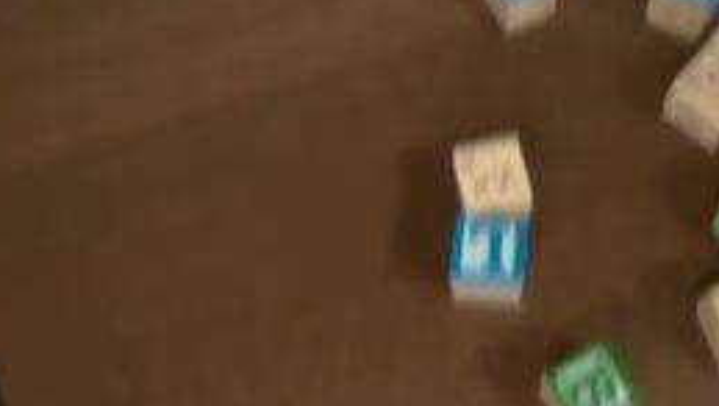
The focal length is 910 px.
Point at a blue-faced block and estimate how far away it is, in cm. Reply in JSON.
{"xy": [489, 251], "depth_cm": 38.8}
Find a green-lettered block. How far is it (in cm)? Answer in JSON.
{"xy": [587, 390], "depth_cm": 36.3}
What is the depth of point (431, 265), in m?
0.419
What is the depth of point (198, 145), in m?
0.450
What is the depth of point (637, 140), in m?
0.443
